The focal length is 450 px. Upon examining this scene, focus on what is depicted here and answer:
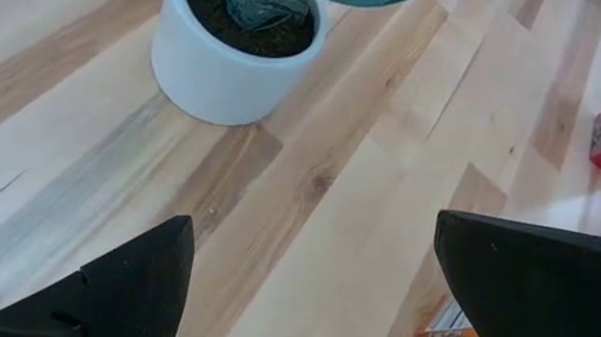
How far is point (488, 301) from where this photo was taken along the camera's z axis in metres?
0.087

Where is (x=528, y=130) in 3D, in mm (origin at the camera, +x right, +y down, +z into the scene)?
(223, -38, 452)

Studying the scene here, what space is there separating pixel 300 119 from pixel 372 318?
14.3cm

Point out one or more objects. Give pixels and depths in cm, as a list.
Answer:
- plant [256, 0]: 20.6 cm

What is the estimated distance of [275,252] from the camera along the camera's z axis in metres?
0.281

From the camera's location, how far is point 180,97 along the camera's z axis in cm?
27.6

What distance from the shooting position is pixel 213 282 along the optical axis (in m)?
0.257

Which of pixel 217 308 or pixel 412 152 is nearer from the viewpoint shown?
pixel 217 308

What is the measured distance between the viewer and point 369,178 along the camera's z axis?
13.23 inches

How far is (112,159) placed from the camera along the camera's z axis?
0.837 feet

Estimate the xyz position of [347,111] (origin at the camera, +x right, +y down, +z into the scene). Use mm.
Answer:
(36, -45, 350)

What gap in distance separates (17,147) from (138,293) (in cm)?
20.6

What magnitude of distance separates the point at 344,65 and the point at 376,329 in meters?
0.202

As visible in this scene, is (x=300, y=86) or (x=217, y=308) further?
(x=300, y=86)

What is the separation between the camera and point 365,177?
335 mm

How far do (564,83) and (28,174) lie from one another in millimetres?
530

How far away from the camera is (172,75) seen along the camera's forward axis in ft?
0.872

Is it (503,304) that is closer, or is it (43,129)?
(503,304)
